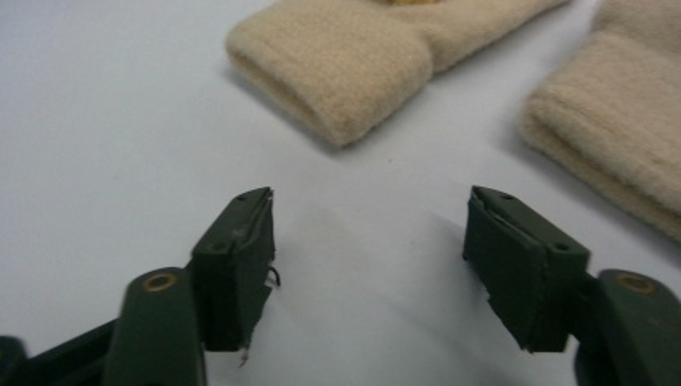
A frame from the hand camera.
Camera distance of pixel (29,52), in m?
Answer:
0.164 meters.
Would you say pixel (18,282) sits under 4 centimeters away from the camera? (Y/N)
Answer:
N.
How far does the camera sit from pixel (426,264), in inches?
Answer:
4.2 inches.
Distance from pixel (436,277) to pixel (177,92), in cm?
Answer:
12.6 centimeters.
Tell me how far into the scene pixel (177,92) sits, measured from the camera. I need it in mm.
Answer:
147 millimeters.
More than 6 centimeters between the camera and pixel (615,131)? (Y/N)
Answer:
Y.
